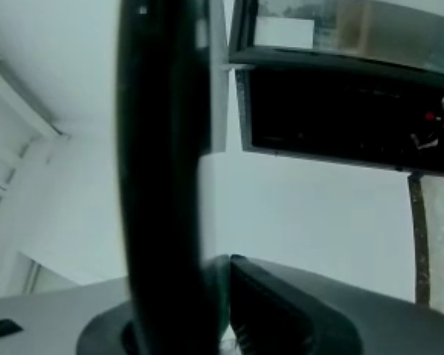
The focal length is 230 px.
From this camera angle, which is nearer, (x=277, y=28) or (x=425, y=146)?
(x=277, y=28)

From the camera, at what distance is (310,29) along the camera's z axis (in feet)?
1.176

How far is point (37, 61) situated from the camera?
1075 millimetres

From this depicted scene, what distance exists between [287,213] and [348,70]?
3.277 feet

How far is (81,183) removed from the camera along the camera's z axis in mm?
1522

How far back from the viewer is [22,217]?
1456mm

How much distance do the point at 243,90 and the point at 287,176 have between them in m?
0.908

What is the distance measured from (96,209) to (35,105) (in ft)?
3.383

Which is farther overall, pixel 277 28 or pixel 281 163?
pixel 281 163

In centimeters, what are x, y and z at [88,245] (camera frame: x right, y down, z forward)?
(-82.8, 44.6, 132.9)

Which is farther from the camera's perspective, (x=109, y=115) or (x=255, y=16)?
(x=109, y=115)

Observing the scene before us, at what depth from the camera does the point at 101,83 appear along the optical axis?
116.6 cm

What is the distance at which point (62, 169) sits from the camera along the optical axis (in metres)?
1.603

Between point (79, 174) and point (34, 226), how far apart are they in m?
0.515

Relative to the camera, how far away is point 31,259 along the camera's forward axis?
58.69 inches

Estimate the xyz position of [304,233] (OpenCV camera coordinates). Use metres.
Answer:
(0.432, 0.307, 1.188)

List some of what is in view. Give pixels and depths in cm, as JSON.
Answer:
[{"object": "fridge", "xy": [395, 125], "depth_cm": 65.4}]

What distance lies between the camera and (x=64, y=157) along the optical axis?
1.649 m
